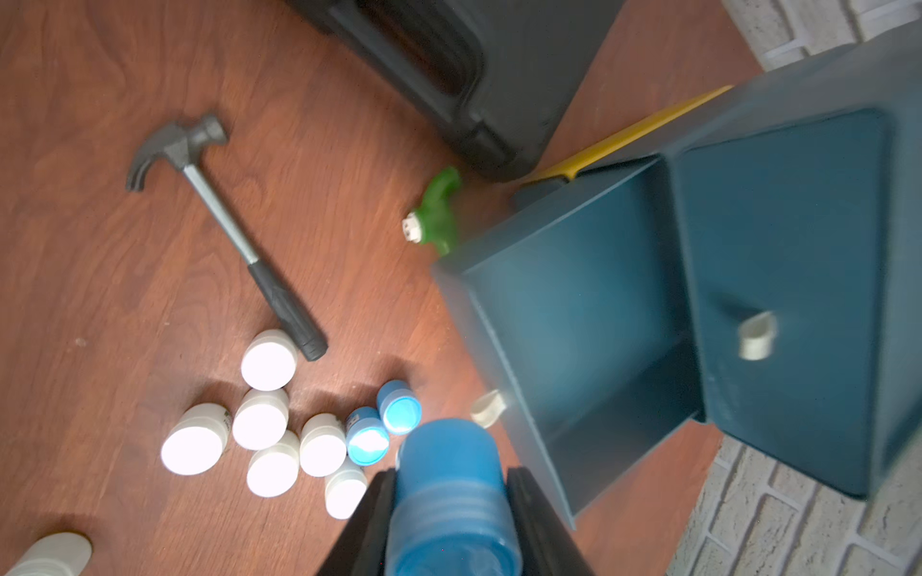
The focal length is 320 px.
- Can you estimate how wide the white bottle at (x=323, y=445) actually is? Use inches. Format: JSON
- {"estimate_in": 1.3}
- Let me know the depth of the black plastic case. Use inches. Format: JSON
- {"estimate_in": 8.5}
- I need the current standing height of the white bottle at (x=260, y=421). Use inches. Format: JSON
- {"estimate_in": 1.4}
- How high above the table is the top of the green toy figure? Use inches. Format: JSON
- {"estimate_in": 1.0}
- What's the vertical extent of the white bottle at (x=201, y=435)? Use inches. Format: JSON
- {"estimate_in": 1.4}
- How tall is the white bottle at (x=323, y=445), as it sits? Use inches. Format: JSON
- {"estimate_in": 1.4}
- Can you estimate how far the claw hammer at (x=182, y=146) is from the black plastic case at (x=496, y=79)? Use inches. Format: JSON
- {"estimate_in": 8.0}
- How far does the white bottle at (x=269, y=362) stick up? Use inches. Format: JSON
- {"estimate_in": 1.4}
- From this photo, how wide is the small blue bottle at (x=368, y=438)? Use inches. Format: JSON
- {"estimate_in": 1.3}
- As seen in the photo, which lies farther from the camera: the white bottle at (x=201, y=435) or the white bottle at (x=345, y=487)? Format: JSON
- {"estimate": "white bottle at (x=345, y=487)"}
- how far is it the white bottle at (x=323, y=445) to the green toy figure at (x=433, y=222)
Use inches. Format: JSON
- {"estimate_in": 7.3}
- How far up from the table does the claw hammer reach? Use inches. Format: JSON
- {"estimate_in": 0.7}
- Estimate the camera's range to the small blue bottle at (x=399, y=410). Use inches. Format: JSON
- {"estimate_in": 10.6}
